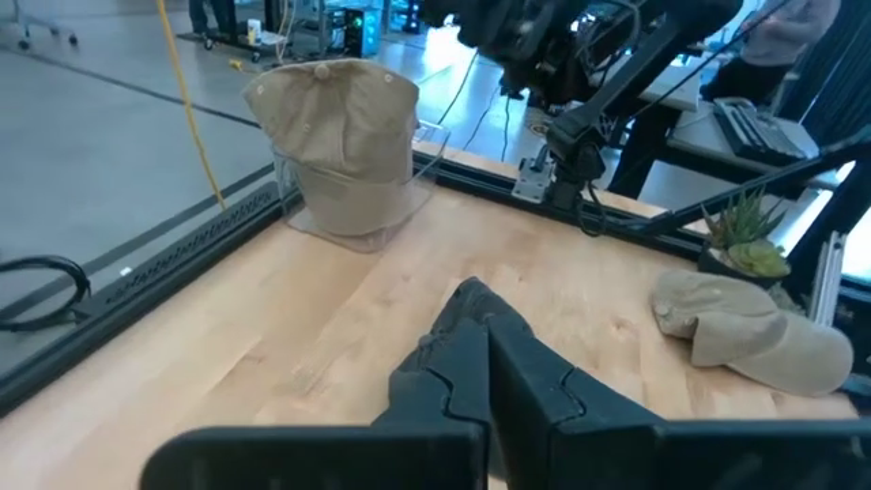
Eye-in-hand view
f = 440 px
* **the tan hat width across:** 17.1 cm.
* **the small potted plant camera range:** 60.5 cm.
